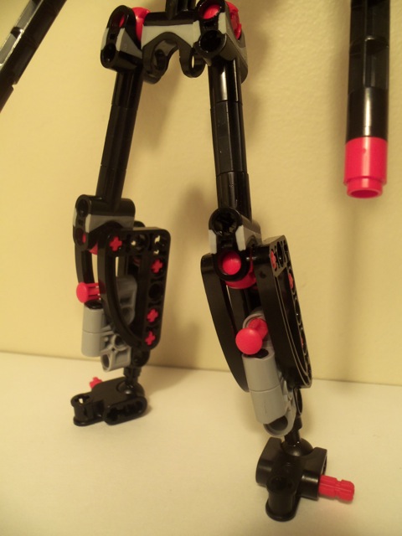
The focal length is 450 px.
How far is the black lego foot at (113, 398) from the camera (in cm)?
15.9
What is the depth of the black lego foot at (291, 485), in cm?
12.2
